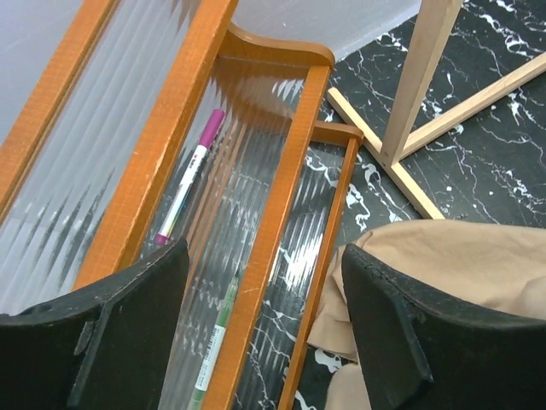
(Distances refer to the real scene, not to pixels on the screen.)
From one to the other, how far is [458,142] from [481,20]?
21.3 centimetres

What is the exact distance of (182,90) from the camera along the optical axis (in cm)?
18.2

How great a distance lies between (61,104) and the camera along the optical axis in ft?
0.657

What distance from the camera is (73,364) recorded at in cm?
6.3

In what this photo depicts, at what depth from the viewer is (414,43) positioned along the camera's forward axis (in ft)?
0.834

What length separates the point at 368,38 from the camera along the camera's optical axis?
0.522 m

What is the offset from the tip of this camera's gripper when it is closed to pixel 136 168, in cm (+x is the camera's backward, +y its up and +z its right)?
(-2.2, 3.9, -6.5)

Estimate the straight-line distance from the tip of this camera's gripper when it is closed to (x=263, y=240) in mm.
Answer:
137

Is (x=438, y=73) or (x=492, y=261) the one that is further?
(x=438, y=73)

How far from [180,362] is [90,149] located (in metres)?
0.177

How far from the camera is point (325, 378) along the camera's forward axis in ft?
1.262

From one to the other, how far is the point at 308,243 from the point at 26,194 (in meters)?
0.319

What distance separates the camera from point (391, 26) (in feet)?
1.712

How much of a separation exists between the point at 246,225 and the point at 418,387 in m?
0.234

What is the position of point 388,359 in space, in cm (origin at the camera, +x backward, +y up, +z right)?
(-9.0, -4.1, 3.3)

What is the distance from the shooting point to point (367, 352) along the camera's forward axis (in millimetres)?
109

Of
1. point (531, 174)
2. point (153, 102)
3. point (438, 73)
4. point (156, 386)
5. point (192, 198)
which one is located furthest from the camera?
point (438, 73)

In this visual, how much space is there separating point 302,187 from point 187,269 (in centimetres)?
32.6

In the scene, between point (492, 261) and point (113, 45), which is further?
point (492, 261)

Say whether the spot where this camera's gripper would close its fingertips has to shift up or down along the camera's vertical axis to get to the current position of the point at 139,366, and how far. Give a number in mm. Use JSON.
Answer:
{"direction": "down", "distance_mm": 26}

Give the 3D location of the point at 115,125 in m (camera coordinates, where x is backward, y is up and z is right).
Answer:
(-0.199, 0.049, -0.090)

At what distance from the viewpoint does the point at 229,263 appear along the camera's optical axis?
0.947 ft

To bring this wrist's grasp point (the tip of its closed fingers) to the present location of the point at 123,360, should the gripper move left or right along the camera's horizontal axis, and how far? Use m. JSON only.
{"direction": "left", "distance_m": 0.035}

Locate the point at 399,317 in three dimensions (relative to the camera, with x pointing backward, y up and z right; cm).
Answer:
(-8.2, -2.7, 3.3)

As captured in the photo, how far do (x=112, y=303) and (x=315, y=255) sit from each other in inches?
14.49

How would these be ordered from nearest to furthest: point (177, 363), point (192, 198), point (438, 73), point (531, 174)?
point (177, 363) → point (192, 198) → point (531, 174) → point (438, 73)

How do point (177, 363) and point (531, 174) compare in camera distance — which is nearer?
point (177, 363)
